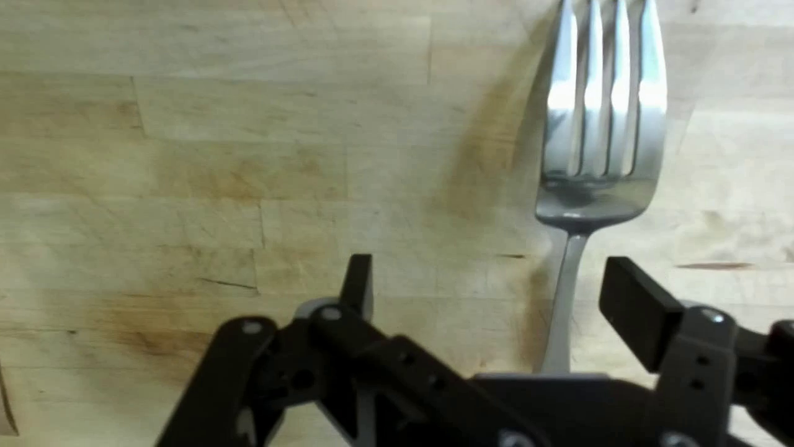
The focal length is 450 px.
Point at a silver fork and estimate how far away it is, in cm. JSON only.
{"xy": [593, 193], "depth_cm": 16.1}
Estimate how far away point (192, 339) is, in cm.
21.6
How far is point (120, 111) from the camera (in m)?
0.166
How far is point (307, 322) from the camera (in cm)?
11.5
